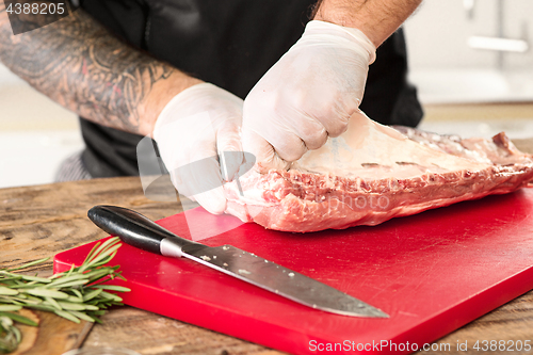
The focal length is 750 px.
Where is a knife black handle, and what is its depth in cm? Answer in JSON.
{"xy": [135, 229], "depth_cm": 69.6}
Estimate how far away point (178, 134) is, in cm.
87.7
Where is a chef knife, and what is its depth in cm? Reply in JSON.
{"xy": [228, 261], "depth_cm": 65.0}
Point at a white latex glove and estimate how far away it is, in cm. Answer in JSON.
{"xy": [306, 95], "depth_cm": 76.4}
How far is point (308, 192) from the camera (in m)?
0.76
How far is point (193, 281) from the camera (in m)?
0.64
